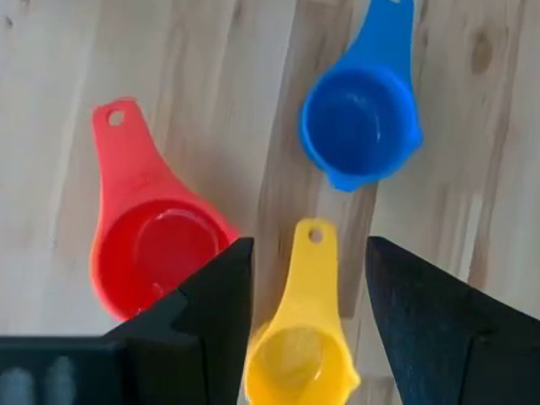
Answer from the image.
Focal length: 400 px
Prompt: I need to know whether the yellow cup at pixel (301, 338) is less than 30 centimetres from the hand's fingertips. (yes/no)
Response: Yes.

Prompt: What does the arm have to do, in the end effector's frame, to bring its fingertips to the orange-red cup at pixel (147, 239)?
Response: 9.9 centimetres to the left / 6.9 centimetres down / 14.2 centimetres forward.

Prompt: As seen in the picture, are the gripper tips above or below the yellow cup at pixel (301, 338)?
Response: Above.

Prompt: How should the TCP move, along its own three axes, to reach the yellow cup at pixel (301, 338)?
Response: 0.6 centimetres to the right / 14.9 centimetres down / 14.0 centimetres forward.

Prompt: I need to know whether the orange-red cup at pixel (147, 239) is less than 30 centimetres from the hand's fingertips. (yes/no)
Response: Yes.

